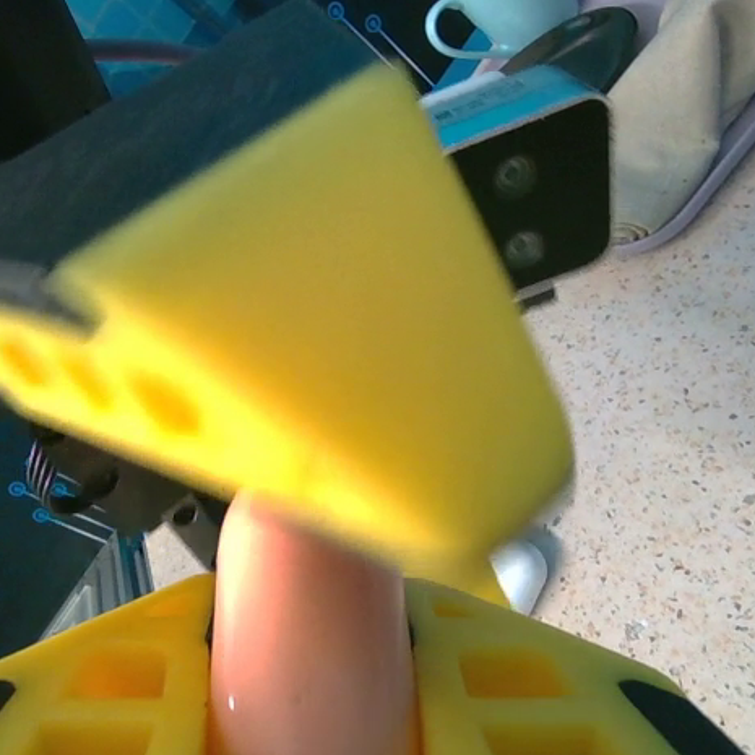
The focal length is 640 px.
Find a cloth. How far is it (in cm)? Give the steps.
Position in the image: (729, 33)
Endpoints: (633, 62), (731, 120)
Apparent size = sqrt((731 - 633)^2 + (120 - 62)^2) = 114 px
Physical size ≈ 6.2 cm
Distance from the camera = focal length * physical size / apparent size = 640 * 6.2 / 114 = 34.8 cm
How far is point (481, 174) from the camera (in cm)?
12.5
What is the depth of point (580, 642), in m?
0.069
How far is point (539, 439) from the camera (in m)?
0.053
